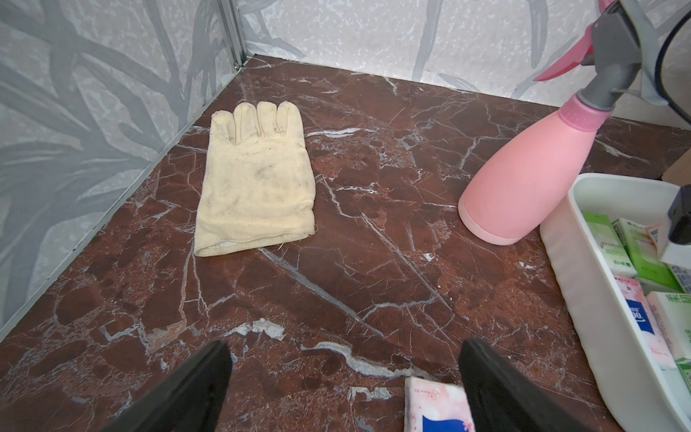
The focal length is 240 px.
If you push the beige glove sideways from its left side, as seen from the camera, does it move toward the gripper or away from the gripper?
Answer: Toward the gripper
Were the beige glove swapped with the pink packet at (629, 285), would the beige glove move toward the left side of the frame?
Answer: No
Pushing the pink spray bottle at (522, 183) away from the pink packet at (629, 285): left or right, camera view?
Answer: Left
